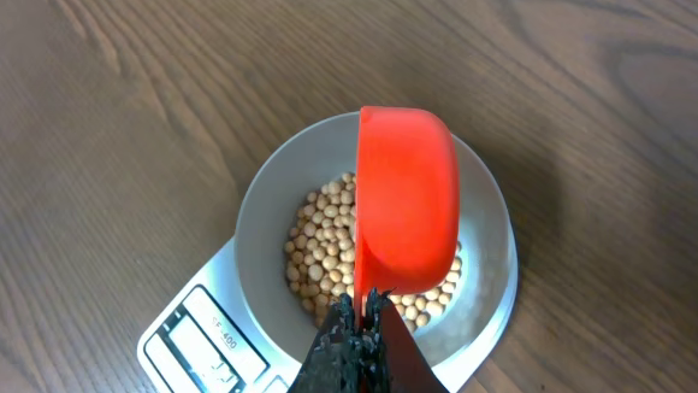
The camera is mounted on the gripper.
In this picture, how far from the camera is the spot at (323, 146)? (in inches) 7.7 in
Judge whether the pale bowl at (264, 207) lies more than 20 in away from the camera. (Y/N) N
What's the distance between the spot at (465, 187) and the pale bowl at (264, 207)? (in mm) 97 mm
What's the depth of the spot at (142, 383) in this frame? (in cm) 24.8 cm
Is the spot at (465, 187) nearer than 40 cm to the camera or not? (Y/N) Y
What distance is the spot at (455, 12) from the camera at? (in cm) 29.7 cm
